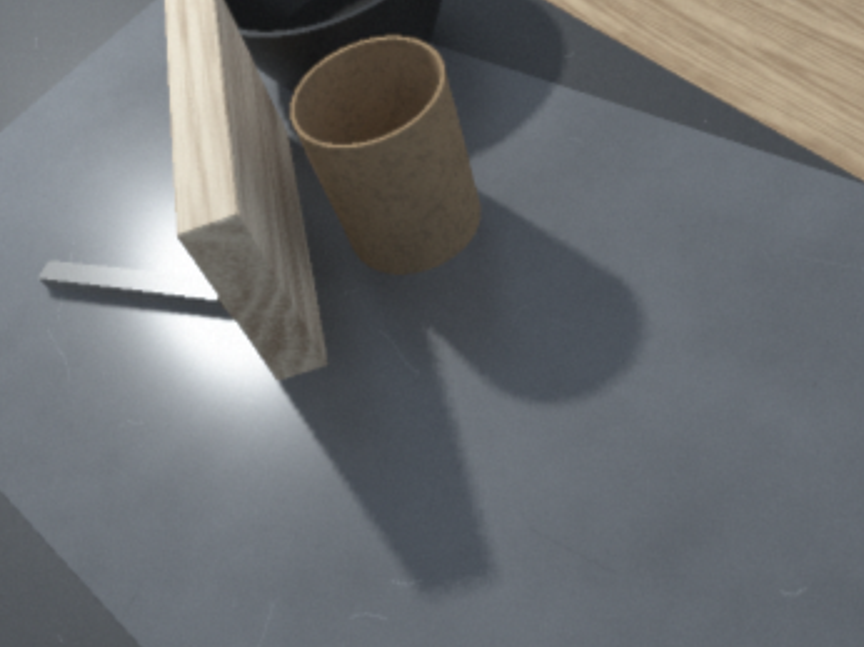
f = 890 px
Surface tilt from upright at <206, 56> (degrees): 88
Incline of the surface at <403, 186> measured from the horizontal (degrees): 90
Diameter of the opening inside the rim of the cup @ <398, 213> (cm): 5.6
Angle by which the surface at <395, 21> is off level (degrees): 73
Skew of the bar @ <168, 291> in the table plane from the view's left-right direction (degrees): 17
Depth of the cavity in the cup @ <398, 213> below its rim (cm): 6.6
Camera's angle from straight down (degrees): 38
